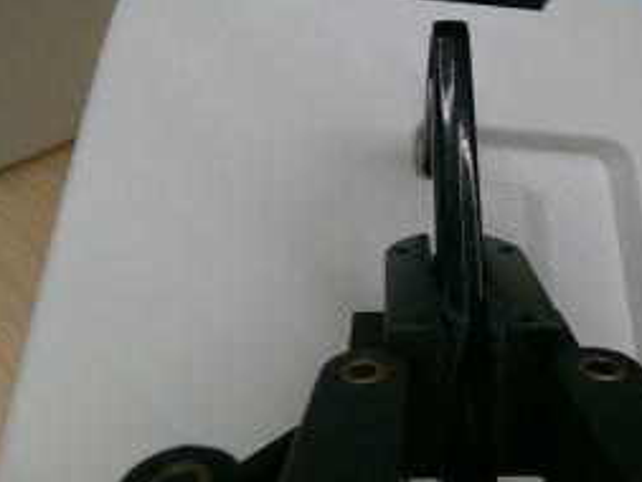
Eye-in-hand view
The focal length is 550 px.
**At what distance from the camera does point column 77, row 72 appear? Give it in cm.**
Estimated at 25.9 cm.

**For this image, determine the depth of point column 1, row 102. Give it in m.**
Estimated at 0.249 m.

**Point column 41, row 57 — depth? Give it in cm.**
The depth is 24.2 cm.

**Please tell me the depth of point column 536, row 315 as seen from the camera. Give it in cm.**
Roughly 7.3 cm.

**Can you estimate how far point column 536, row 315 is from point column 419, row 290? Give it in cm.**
It comes to 1.9 cm.

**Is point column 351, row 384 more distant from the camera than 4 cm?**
Yes

